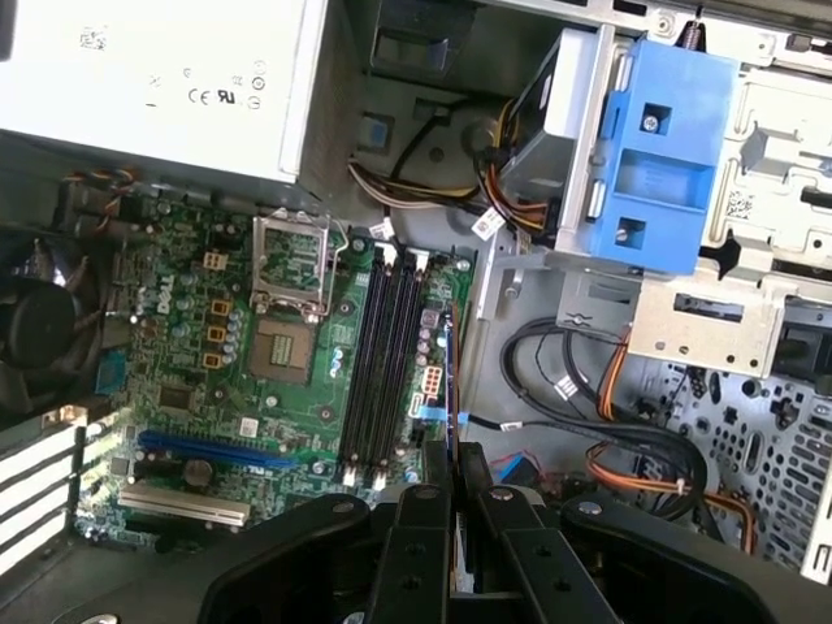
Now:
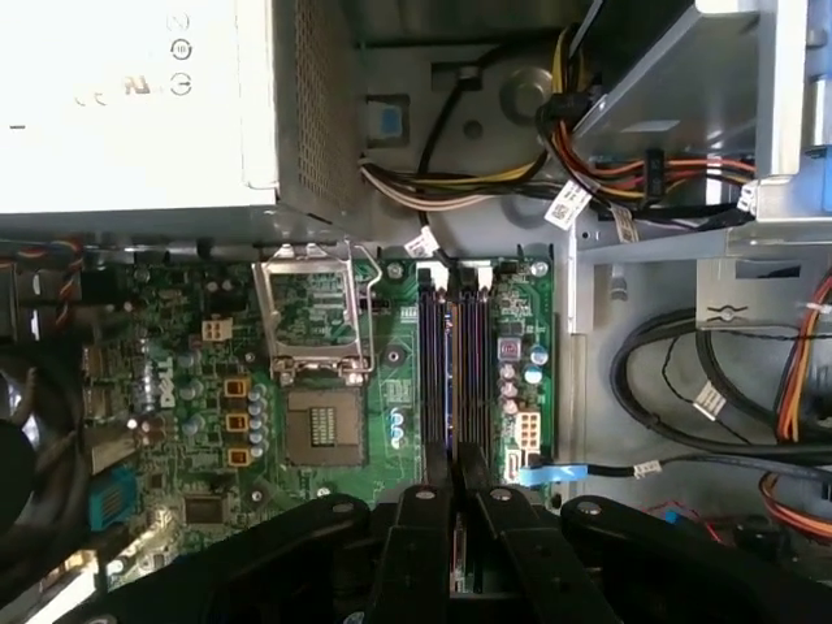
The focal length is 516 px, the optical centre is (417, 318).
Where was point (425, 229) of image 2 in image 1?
[387, 219]
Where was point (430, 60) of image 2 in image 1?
[416, 95]
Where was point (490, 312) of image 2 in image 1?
[422, 290]
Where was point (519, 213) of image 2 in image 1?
[457, 222]
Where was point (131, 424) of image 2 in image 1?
[133, 319]
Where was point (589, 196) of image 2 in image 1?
[504, 220]
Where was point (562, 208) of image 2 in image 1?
[484, 225]
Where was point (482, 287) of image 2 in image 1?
[418, 269]
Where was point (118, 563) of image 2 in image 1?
[97, 427]
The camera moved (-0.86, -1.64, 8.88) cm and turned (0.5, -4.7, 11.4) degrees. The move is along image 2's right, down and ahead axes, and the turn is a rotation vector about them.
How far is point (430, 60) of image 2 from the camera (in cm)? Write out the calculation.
Match in image 1: (416, 95)
Lens distortion: small
Corrected for the turn = (416, 95) rotated by (-0.5, 4.7, -11.4) degrees = (415, 101)
Parallax in y = 101 − 60 = 41 px
Pixels from centre = 101 − 318 = -217 px
Depth = (focal length × move down − pixels from centre × move ahead) / parallax = (516 × (-1.64) − (-217) × 8.88) / 41 = (-846.24 − (-1926.96)) / 41 = 1080.72 / 41 = 26.4 cm
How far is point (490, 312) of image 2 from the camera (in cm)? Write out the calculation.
Match in image 1: (422, 290)
Lens distortion: small
Corrected for the turn = (422, 290) rotated by (-0.5, 4.7, -11.4) degrees = (459, 290)
Parallax in x = 459 − 490 = -31 px
Pixels from centre = 459 − 417 = 42 px
Depth = (focal length × move right − pixels from centre × move ahead) / parallax = (516 × (-0.86) − 42 × 8.88) / (-31) = (-443.76 − 372.96) / (-31) = -816.72 / (-31) = 26.3 cm
